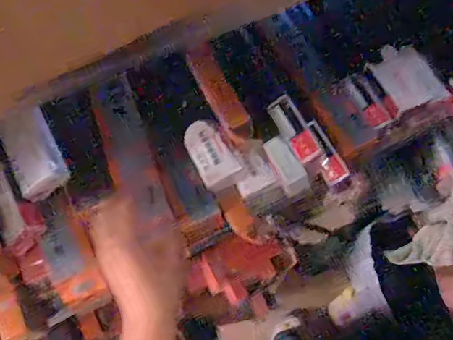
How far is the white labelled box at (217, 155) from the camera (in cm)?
45.4
